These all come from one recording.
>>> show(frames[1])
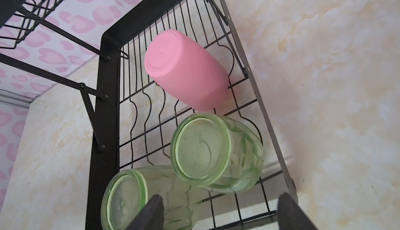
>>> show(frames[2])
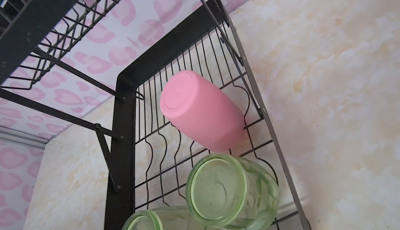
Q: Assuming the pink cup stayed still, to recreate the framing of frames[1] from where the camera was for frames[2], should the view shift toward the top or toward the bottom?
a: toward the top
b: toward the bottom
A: b
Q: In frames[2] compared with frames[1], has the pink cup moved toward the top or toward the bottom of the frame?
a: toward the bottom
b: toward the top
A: a
